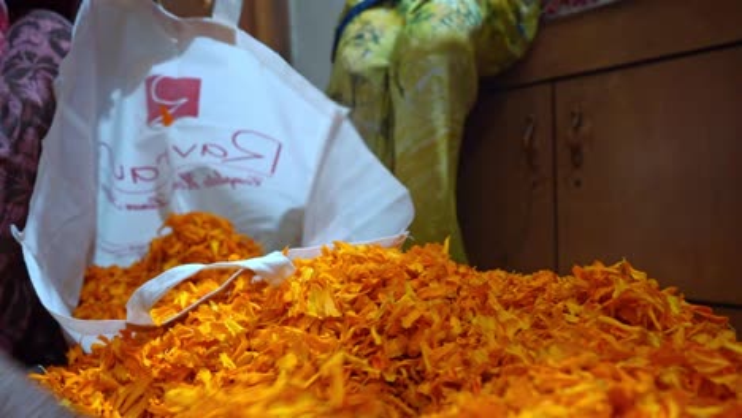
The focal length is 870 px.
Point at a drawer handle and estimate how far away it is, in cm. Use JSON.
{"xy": [576, 140], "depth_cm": 159.8}
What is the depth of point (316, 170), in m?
1.455
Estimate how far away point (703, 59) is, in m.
1.437
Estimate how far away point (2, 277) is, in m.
1.243
